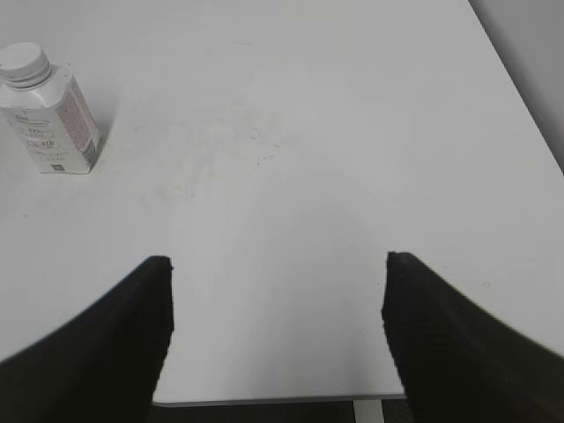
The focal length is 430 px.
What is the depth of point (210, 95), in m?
0.518
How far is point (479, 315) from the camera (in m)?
0.086
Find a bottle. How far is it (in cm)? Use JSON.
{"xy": [54, 120], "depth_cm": 38.9}
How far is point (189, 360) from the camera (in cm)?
33.4
